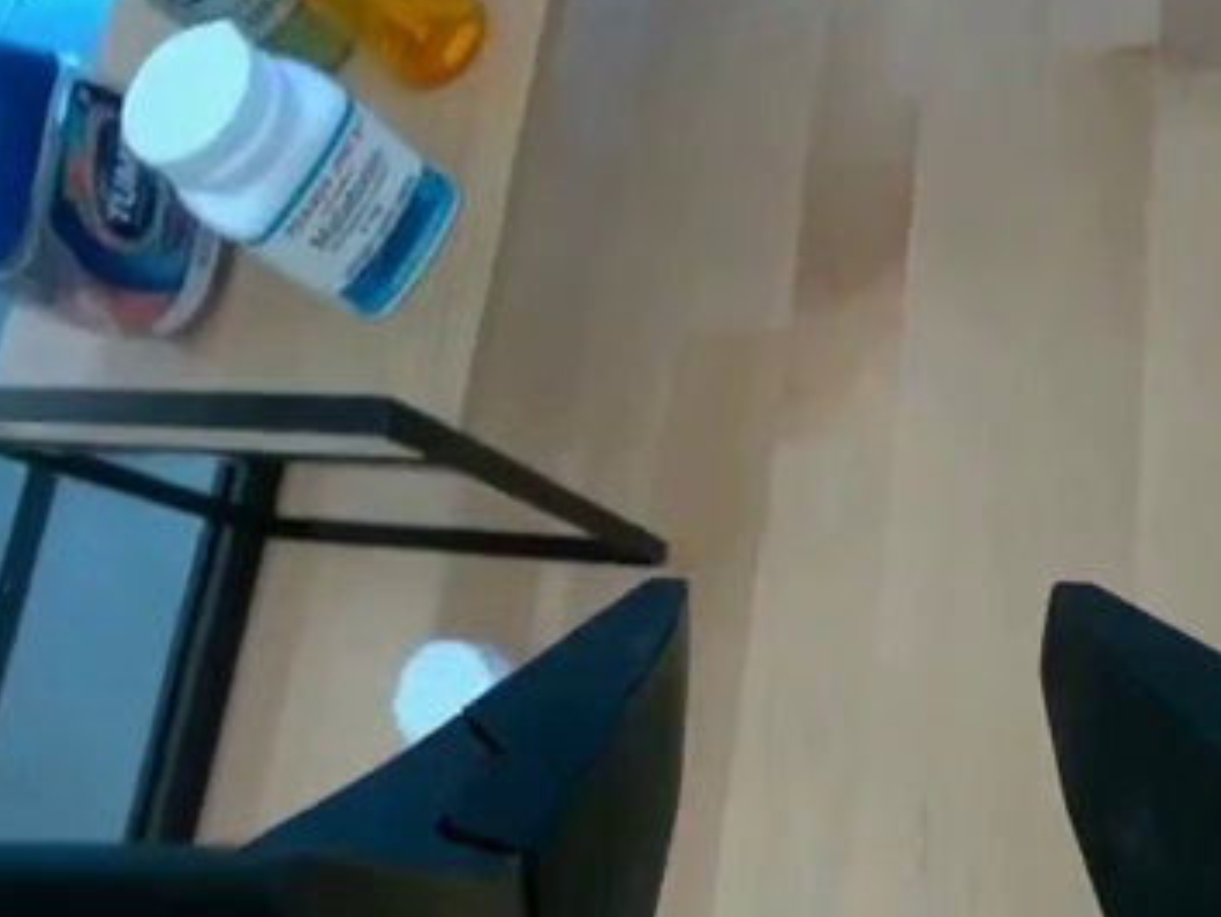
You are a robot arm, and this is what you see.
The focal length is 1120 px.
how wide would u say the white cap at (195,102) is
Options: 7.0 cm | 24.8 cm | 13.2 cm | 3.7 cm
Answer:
3.7 cm
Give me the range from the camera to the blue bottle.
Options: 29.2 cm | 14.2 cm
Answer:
29.2 cm
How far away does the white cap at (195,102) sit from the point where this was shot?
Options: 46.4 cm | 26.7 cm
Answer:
26.7 cm
